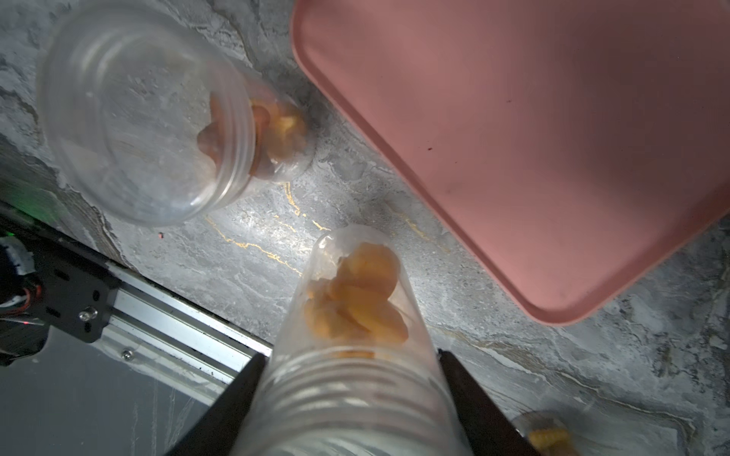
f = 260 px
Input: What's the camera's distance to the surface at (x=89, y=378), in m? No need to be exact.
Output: 0.26m
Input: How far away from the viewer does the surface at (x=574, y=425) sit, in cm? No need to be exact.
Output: 23cm
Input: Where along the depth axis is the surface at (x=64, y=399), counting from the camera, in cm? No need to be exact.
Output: 27cm
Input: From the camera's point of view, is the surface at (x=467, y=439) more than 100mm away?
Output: No
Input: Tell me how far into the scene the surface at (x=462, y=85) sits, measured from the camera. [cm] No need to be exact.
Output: 18cm
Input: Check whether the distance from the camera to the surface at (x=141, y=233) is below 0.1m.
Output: No
